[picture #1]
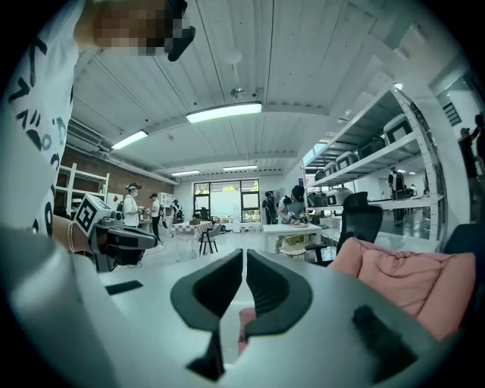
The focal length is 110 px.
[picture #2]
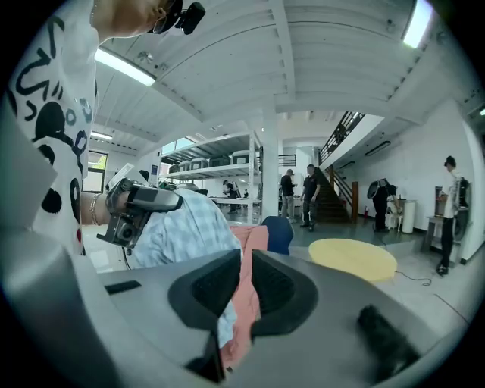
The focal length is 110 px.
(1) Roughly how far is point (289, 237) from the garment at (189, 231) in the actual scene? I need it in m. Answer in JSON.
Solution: {"value_m": 1.39}
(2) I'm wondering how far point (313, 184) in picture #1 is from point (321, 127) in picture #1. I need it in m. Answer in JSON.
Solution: {"value_m": 1.42}
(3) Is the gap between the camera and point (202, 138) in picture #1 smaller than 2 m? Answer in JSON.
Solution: {"value": false}
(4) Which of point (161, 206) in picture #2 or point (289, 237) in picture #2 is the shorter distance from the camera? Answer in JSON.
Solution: {"value": "point (161, 206) in picture #2"}
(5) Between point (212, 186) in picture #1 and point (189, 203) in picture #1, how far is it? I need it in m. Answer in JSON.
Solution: {"value_m": 1.22}
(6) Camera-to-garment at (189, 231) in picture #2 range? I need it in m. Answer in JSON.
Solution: {"value_m": 0.14}
